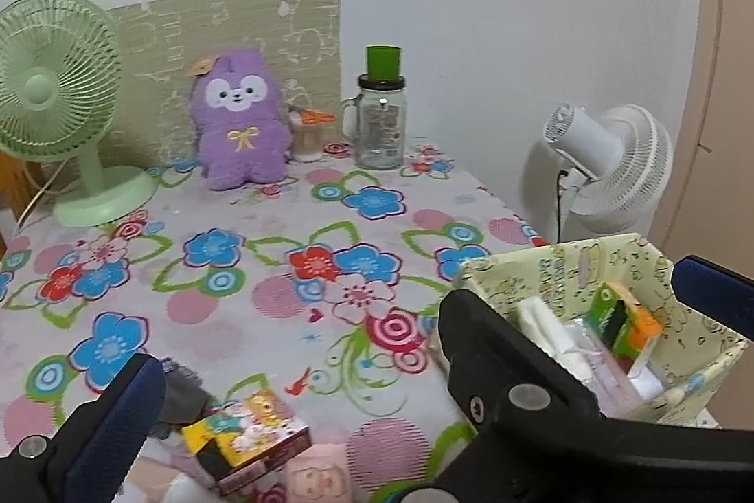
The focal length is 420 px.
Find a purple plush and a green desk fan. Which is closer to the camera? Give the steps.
Purple plush: pixel (236, 99), depth ≈ 58.6 cm
Green desk fan: pixel (45, 62), depth ≈ 36.4 cm
Depths: 36.4 < 58.6
Closer to the camera: green desk fan
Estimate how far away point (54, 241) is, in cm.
48.9
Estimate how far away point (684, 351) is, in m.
0.25
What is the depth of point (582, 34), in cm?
76.6
